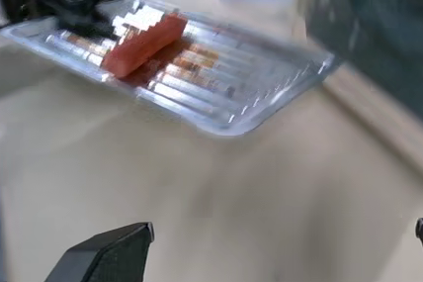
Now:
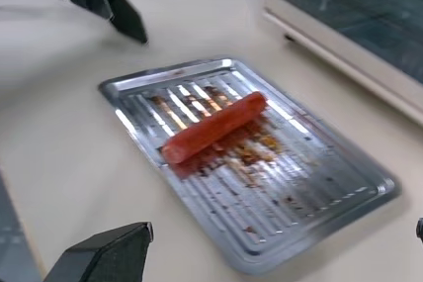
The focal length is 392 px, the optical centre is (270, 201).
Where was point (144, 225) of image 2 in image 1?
on the gripper
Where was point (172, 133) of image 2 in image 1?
moved
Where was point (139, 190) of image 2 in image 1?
hidden
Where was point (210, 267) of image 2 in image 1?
out of view
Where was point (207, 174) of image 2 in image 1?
moved
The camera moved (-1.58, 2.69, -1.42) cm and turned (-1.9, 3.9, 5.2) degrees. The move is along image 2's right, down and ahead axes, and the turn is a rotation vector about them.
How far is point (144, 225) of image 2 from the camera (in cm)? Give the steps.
Match in image 1: it moves with the camera, so can't triangulate
Estimated depth ≈ 10.0 cm
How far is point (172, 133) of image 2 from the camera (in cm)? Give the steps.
Match in image 1: it moved, so can't triangulate
Estimated depth ≈ 30.2 cm
